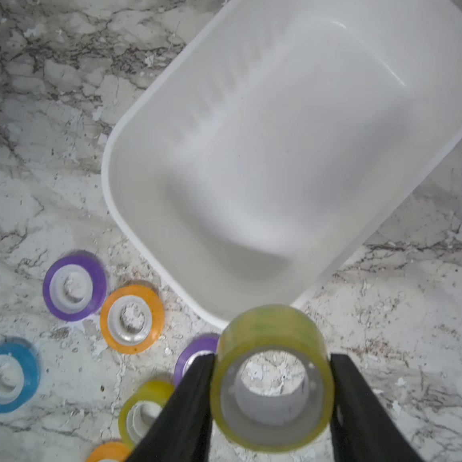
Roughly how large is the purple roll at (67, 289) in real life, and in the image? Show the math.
True size ~ 5.5 cm
Opposite edges: (44, 297), (105, 277)
Size in pixels = sqrt((105 - 44)**2 + (297 - 277)**2) = 64 px
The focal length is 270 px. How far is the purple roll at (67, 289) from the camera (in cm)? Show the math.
Distance from the camera = focal length * true size / size in pixels = 270 * 5.5 / 64 = 23.2 cm
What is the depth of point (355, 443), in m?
0.067
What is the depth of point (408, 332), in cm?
22.4
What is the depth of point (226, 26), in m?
0.178
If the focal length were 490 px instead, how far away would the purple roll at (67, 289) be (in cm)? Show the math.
Distance from the camera = focal length * true size / size in pixels = 490 * 5.5 / 64 = 42.1 cm
